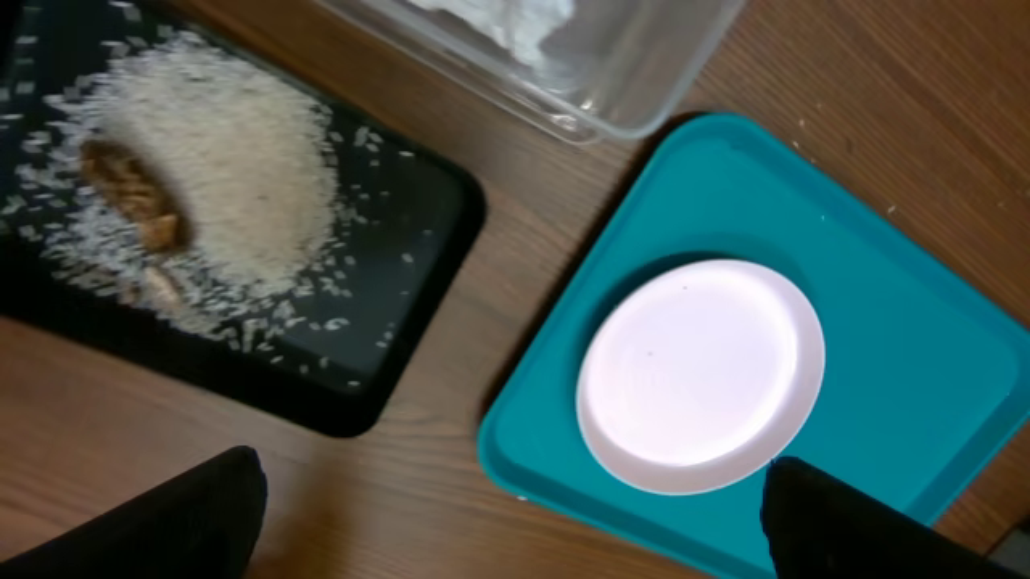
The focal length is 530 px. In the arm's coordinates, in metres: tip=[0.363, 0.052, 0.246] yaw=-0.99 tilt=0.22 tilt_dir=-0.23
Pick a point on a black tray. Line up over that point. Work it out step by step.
Black tray: at (424, 224)
Spot straight below the gripper: (453, 226)
Error right in the picture ~ -0.018 m
Error up in the picture ~ 0.001 m
Picture right, in the arm's axes = (cos(yaw), sin(yaw)) = (cos(-0.99), sin(-0.99)) = (0.549, -0.836)
Picture up, in the arm's axes = (-sin(yaw), cos(yaw)) = (0.836, 0.549)
Move = error right * picture right + error up * picture up = -0.018 * (0.549, -0.836) + 0.001 * (0.836, 0.549) = (-0.009, 0.016) m
New position = tip + move = (0.363, 0.052) + (-0.009, 0.016) = (0.354, 0.068) m
Length of the move = sqrt((-0.009)**2 + 0.016**2) = 0.018 m
Already lined up (within 0.02 m)? 0.018 < 0.02, so yes
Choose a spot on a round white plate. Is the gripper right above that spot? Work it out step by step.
Round white plate: at (705, 354)
Spot straight below the gripper: (453, 226)
Error right in the picture ~ 0.177 m
Error up in the picture ~ -0.095 m
Picture right, in the arm's axes = (cos(yaw), sin(yaw)) = (cos(-0.99), sin(-0.99)) = (0.549, -0.836)
Picture up, in the arm's axes = (-sin(yaw), cos(yaw)) = (0.836, 0.549)
Move = error right * picture right + error up * picture up = 0.177 * (0.549, -0.836) + (-0.095) * (0.836, 0.549) = (0.018, -0.200) m
New position = tip + move = (0.363, 0.052) + (0.018, -0.200) = (0.381, -0.148) m
Length of the move = sqrt(0.018**2 + (-0.200)**2) = 0.201 m
Lined up (within 0.02 m)? 0.201 >= 0.02, so no
